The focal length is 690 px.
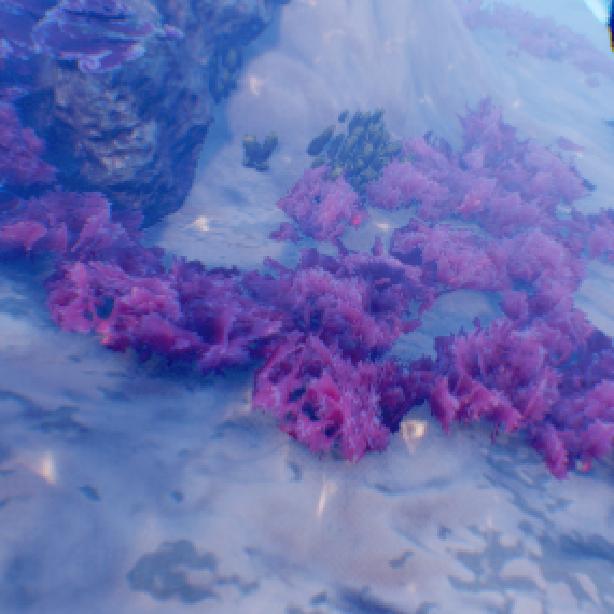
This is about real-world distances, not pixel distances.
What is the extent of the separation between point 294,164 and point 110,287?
4.66 metres

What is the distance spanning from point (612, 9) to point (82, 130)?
623cm

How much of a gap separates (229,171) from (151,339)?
465 centimetres

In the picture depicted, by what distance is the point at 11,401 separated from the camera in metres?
4.39

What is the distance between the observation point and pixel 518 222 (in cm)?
985

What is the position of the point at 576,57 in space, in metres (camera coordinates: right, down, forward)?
(7.69, -7.14, 18.20)

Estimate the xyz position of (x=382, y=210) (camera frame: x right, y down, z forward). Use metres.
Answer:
(1.12, -1.44, 9.77)

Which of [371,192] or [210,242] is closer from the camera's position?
[210,242]

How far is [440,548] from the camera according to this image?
14.2 ft

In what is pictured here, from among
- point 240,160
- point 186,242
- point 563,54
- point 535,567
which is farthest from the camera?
point 563,54

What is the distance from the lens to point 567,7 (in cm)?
3968

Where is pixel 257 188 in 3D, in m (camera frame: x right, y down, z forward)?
(-0.63, -1.65, 9.29)

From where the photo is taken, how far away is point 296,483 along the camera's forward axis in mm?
4463

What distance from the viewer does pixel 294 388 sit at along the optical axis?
4926mm

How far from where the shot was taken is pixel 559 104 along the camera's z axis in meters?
15.9

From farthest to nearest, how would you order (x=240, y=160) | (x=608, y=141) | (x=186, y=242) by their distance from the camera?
(x=608, y=141)
(x=240, y=160)
(x=186, y=242)

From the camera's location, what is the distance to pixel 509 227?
31.7 ft

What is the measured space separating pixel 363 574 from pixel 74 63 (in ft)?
17.7

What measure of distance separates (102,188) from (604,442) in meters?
5.34

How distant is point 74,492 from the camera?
394 cm

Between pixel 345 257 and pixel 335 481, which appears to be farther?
pixel 345 257

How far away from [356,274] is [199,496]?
3.55 m

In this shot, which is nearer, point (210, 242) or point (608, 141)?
point (210, 242)
